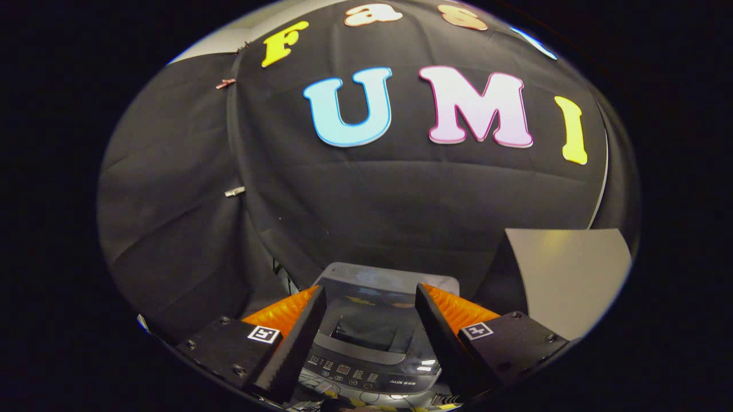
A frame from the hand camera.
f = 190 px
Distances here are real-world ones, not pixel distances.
distance from the spot at pixel x=286, y=140 to the spot at pixel x=235, y=120 is roughly 39.0 centimetres
distance from the spot at pixel x=345, y=101 to the spot at pixel x=312, y=125 is roughly 16.0 centimetres
distance from the spot at pixel x=369, y=262 to the spot at pixel x=387, y=247 is roughly 15.0 centimetres
